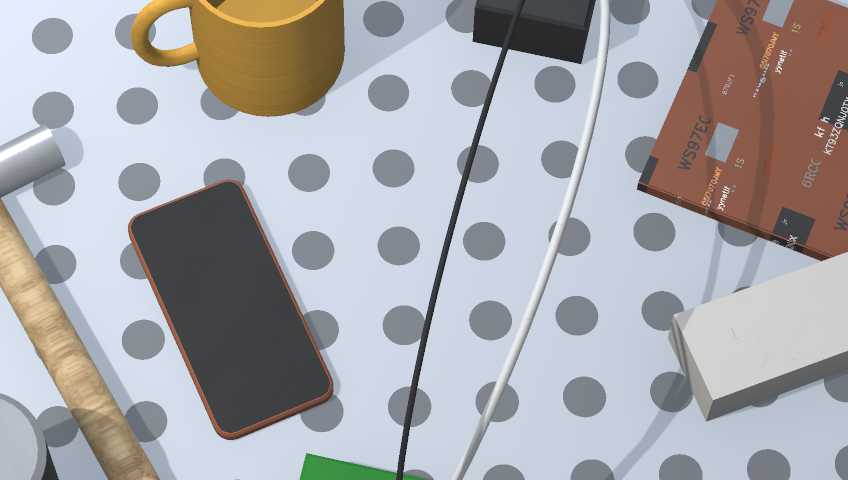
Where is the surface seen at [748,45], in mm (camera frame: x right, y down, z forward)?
(194, -116, 1614)

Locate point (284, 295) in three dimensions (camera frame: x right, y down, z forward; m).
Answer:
(-0.080, 0.032, 1.547)

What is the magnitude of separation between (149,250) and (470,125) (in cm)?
20.4

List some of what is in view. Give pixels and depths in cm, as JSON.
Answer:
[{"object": "phone", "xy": [230, 309], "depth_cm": 154.3}]

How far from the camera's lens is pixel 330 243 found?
157.0 centimetres

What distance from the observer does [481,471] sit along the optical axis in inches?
59.65

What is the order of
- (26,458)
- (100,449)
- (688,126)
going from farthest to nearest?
1. (688,126)
2. (100,449)
3. (26,458)

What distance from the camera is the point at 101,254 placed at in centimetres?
156.5

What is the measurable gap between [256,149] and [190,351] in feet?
0.44

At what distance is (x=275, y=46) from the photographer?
4.991 feet

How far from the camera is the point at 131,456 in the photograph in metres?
1.49

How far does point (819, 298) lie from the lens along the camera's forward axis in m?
1.52

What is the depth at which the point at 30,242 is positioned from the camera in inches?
61.70

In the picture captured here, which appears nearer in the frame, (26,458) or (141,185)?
(26,458)

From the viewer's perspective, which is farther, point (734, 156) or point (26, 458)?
point (734, 156)

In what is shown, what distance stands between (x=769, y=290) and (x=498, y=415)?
0.17 metres

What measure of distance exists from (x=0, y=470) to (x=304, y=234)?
261 millimetres

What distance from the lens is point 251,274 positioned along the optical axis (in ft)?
5.09
